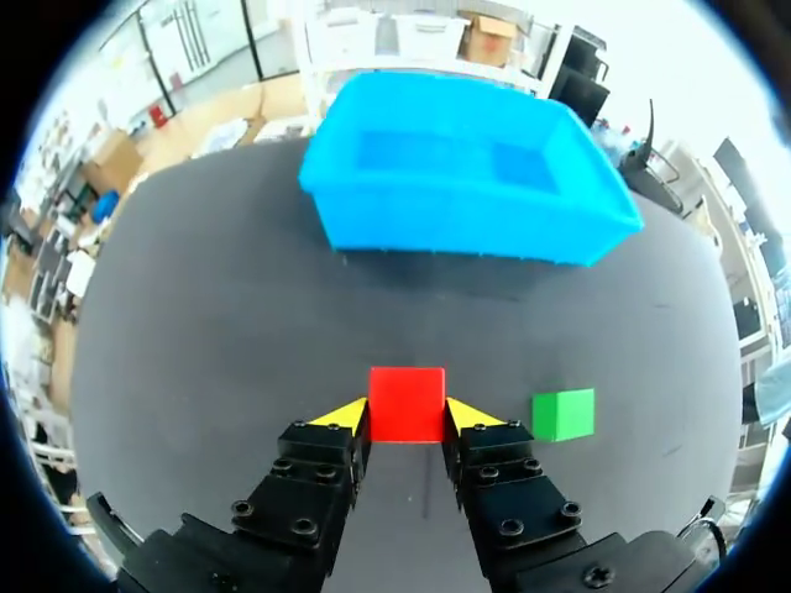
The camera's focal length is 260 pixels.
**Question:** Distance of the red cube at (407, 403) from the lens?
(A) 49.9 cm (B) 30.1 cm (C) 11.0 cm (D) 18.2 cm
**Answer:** (C) 11.0 cm

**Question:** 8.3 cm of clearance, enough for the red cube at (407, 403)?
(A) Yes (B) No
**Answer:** (A) Yes

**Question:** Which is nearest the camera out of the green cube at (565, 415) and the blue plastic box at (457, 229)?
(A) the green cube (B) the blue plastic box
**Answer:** (A) the green cube

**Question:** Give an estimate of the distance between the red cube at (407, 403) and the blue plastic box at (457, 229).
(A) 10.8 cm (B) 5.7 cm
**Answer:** (A) 10.8 cm

